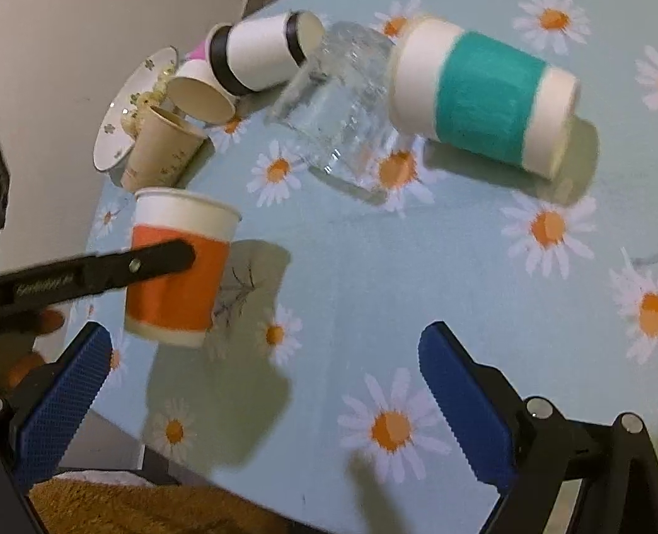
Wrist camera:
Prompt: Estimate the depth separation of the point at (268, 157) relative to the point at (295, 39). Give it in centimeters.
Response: Close to 4.7 cm.

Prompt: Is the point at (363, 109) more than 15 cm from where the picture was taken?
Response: yes

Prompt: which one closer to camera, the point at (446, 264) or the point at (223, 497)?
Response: The point at (446, 264) is the nearer one.

